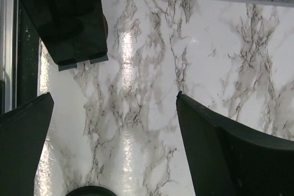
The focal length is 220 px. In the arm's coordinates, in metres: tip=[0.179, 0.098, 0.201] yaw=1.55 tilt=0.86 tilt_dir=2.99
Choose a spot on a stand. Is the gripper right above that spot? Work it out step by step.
Stand: at (70, 67)
Spot straight below the gripper: (101, 81)
Error right in the image ≈ -0.043 m
Error up in the image ≈ 0.022 m
Image right, in the arm's axes = (cos(yaw), sin(yaw)) = (cos(1.55), sin(1.55)) = (0.021, 1.000)
Image up, in the arm's axes = (-sin(yaw), cos(yaw)) = (-1.000, 0.021)
Move = error right × image right + error up × image up = -0.043 × (0.021, 1.000) + 0.022 × (-1.000, 0.021) = (-0.023, -0.043) m
Target = tip + move = (0.179, 0.098) + (-0.023, -0.043) = (0.156, 0.055) m
Distance to move = √((-0.023)² + (-0.043)²) = 0.049 m
Lined up (within 0.02 m)? 0.049 ≥ 0.02, so no
